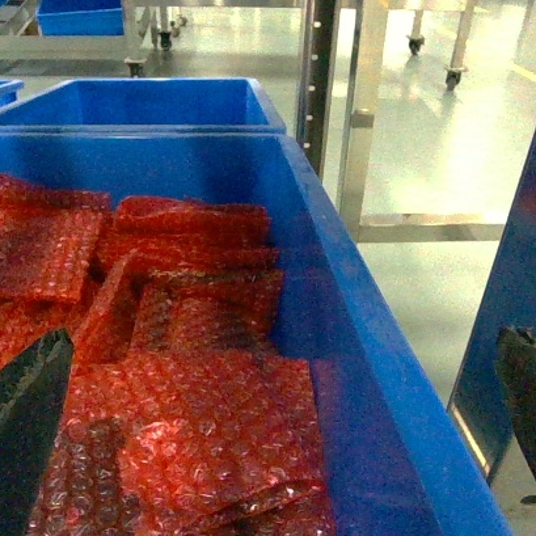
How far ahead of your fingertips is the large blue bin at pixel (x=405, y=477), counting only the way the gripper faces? 17 mm.
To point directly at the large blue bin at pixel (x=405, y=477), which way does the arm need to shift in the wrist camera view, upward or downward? Down.
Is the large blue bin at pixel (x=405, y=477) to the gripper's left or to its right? Right.
